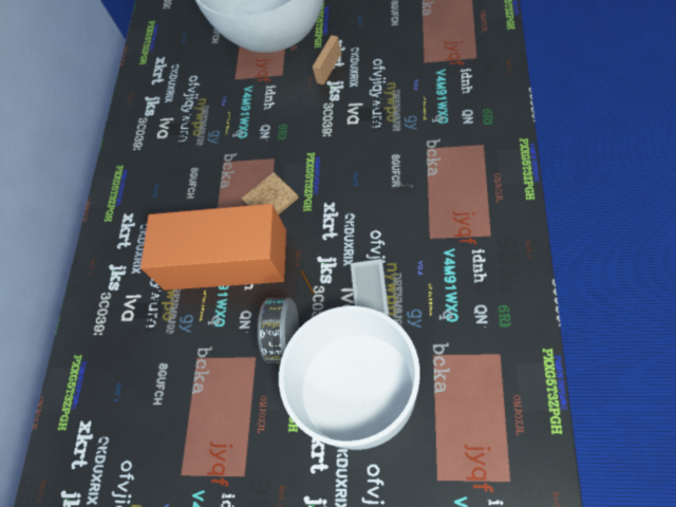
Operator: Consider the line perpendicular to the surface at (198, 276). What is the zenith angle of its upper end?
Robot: 90°
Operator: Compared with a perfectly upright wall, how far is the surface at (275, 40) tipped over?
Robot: 20°
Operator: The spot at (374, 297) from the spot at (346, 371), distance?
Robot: 0.108m
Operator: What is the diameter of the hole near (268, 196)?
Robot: 0.030m
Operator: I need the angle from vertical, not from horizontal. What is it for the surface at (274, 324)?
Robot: 81°
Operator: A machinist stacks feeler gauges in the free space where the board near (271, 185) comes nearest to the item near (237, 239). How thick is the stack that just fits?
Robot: 0.013m
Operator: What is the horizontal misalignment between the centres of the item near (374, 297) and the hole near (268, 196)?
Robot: 0.223m
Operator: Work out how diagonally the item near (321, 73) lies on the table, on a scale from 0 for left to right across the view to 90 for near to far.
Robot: 64°
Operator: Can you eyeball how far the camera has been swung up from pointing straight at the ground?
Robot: 27°
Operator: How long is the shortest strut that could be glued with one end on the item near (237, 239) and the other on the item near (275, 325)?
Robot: 0.044m
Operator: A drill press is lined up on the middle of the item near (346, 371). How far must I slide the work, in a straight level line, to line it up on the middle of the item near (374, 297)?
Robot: 0.136m
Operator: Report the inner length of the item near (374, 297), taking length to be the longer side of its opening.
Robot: 0.074m
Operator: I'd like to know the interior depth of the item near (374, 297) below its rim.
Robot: 0.008m
